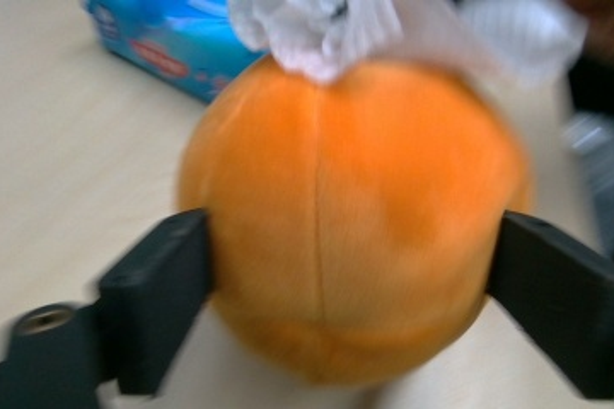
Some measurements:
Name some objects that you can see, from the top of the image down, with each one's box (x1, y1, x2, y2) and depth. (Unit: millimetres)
1. white tissue: [229, 0, 587, 85]; 99 mm
2. blue plastic package: [85, 0, 263, 102]; 242 mm

